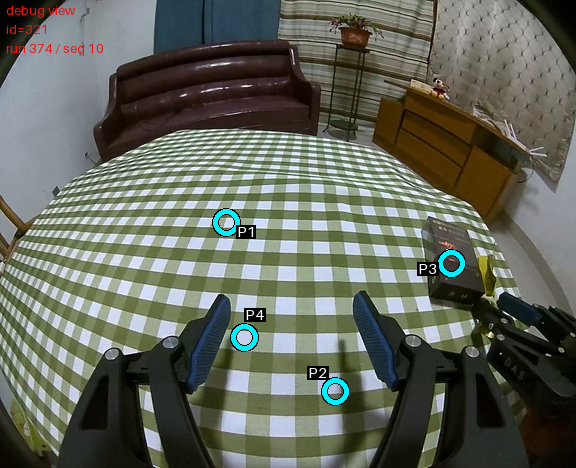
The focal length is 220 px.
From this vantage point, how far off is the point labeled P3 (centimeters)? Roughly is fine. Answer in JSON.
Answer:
{"result_cm": 16}
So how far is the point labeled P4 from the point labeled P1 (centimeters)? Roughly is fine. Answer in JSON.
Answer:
{"result_cm": 12}
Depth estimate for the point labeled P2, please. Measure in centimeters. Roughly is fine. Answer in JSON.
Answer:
{"result_cm": 11}
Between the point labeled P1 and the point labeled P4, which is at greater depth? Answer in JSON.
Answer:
{"result": "point labeled P1"}
